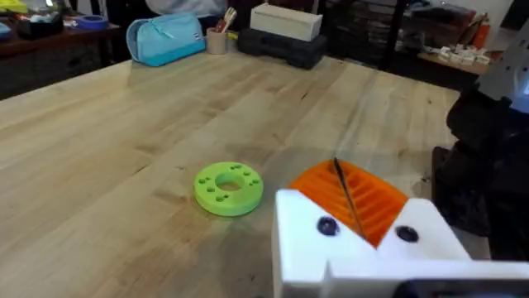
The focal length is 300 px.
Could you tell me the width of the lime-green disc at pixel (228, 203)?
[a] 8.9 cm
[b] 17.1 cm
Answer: [a]
